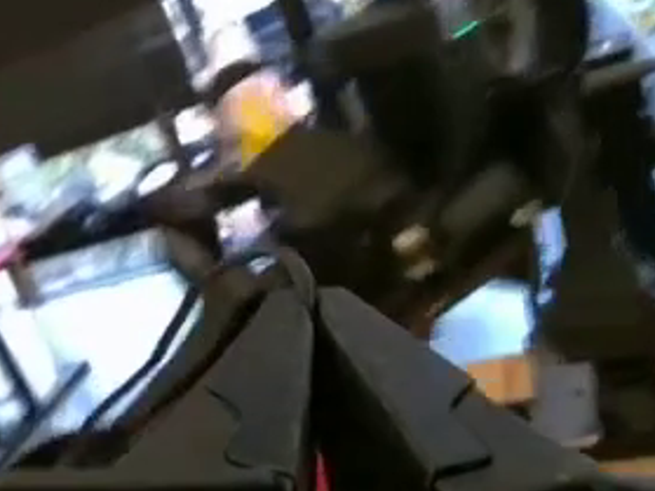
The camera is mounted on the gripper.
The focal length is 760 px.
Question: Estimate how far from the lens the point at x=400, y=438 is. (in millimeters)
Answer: 68mm.

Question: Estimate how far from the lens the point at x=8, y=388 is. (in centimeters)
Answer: 314.5cm.

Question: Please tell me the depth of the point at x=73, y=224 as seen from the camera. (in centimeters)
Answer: 210.2cm.

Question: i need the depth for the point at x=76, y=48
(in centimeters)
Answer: 330.6cm.

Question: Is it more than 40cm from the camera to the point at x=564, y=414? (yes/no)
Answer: Yes.

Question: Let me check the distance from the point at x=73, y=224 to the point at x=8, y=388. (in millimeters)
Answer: 1402mm.

